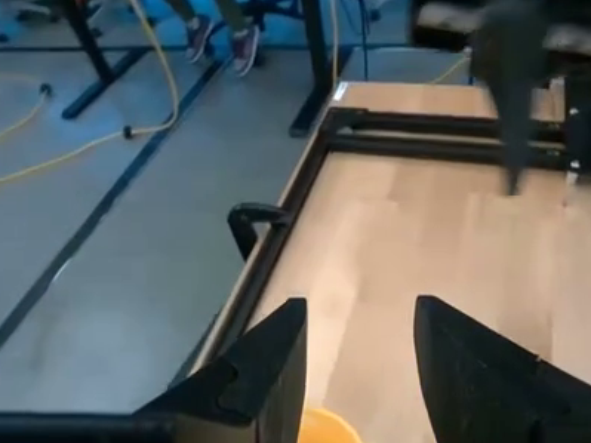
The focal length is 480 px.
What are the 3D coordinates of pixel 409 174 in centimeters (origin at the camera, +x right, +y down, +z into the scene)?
(14.8, -6.1, 61.6)

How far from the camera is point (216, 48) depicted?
9.610 feet

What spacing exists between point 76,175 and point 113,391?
122.0 cm

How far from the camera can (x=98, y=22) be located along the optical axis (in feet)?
11.860

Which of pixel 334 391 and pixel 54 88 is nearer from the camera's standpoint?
pixel 334 391

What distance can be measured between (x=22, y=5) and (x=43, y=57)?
0.919 meters

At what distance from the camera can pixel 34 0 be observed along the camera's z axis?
3914 millimetres

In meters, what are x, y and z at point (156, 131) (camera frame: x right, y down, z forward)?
(-0.692, -0.450, 2.426)

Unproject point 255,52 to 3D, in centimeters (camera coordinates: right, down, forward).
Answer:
(-22.3, -95.6, 274.2)

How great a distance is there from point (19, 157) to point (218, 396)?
111.55 inches

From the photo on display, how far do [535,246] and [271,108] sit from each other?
1.990 metres

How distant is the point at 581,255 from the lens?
1.579 feet

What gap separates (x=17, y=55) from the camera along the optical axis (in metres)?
3.461

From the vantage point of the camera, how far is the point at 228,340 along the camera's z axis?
0.475 metres

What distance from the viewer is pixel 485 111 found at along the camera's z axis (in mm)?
661

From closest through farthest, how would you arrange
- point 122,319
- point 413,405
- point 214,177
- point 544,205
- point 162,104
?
1. point 413,405
2. point 544,205
3. point 122,319
4. point 214,177
5. point 162,104

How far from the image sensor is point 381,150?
0.647 meters

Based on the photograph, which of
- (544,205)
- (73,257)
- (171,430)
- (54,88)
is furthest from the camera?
(54,88)

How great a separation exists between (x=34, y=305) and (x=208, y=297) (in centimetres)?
66.1

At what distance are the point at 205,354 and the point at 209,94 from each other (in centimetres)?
230.1

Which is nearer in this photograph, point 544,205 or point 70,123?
point 544,205

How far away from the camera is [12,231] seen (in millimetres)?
2082

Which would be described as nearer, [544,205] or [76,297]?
[544,205]
